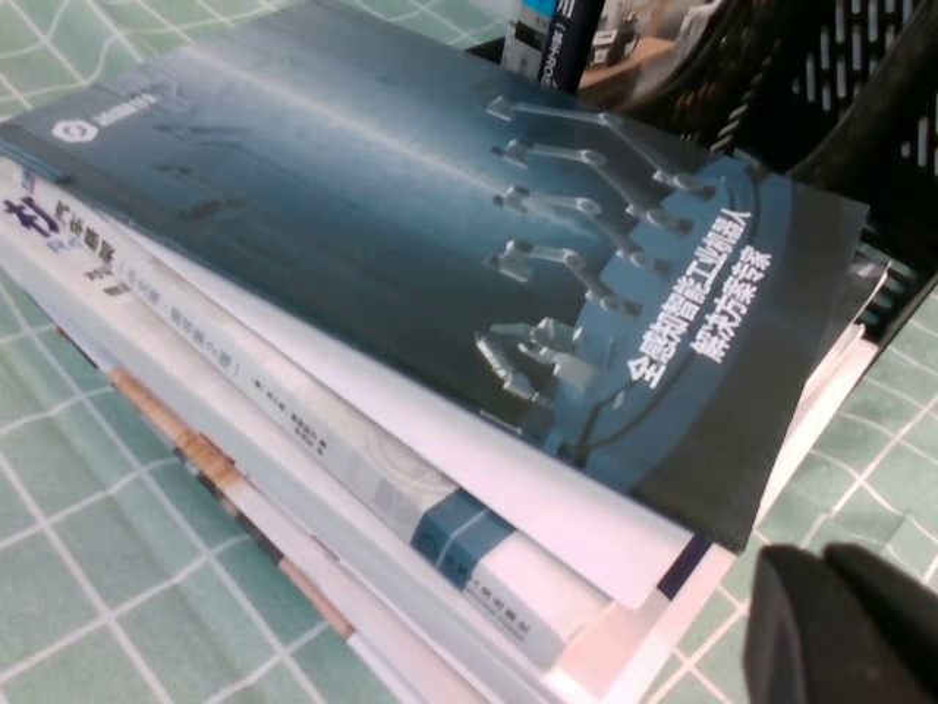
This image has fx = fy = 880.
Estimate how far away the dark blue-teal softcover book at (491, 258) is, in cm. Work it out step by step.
True size ≈ 28.8 cm
Opposite edges: (69, 95), (803, 379)
Apparent size = √((803 - 69)² + (379 - 95)²) = 787 px
Distance = focal length × true size / apparent size = 880 × 28.8 / 787 = 32.2 cm
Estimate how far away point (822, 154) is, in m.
0.441
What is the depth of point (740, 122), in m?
0.574
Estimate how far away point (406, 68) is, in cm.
40.8
